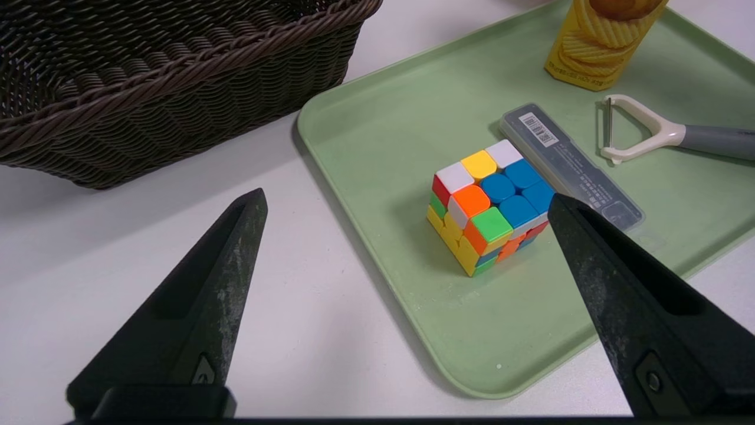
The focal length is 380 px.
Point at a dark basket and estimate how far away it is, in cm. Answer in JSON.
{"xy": [143, 78], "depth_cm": 21.9}
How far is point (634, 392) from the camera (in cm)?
8.1
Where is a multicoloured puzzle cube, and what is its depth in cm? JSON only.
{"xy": [491, 195], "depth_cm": 22.2}
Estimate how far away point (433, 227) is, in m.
0.274
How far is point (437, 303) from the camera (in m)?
0.248
